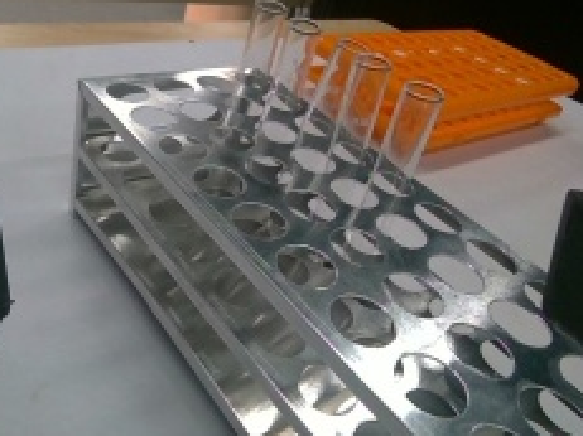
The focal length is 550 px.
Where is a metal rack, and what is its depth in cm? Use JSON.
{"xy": [400, 386], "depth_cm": 13.3}
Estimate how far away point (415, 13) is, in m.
1.44
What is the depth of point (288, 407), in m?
0.15
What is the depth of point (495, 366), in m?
0.15
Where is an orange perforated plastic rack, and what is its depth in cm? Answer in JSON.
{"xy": [500, 84], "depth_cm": 44.4}
